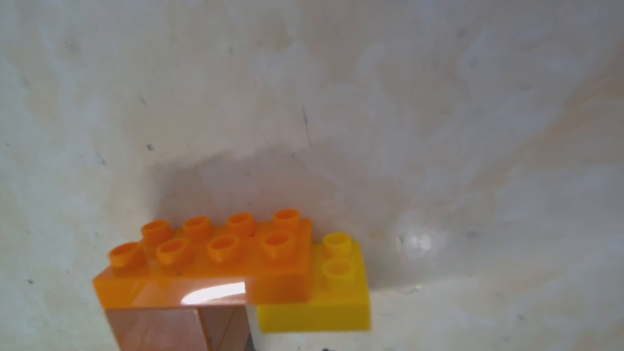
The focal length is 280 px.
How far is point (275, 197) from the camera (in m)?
0.099
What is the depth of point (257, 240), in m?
0.088
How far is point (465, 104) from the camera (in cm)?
8.2
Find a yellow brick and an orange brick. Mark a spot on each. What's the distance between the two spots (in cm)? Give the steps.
Yellow brick: at (338, 307), depth: about 7.5 cm
Orange brick: at (242, 261), depth: about 8.0 cm
Offset in the image plane: about 2.8 cm
Depth offset = 8.0 - 7.5 = 0.5 cm
Distance = sqrt(offset in the image plane^2 + depth offset^2) = sqrt(2.8^2 + 0.5^2) = 2.8 cm
